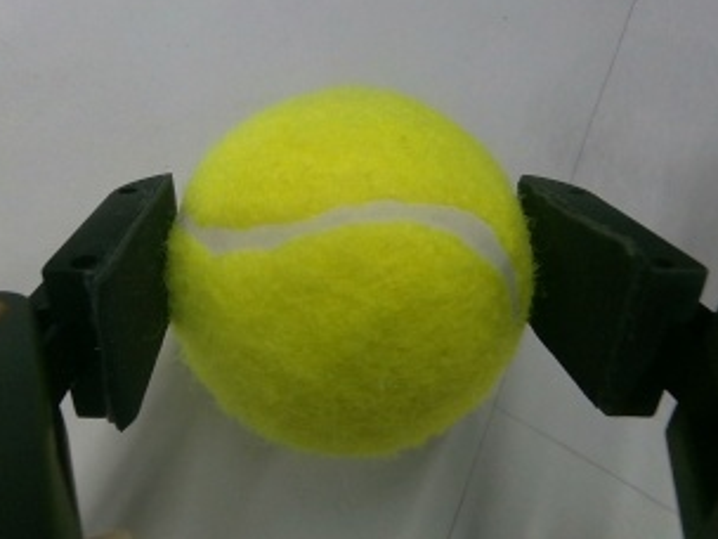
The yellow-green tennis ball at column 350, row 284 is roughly 0.06 m across.
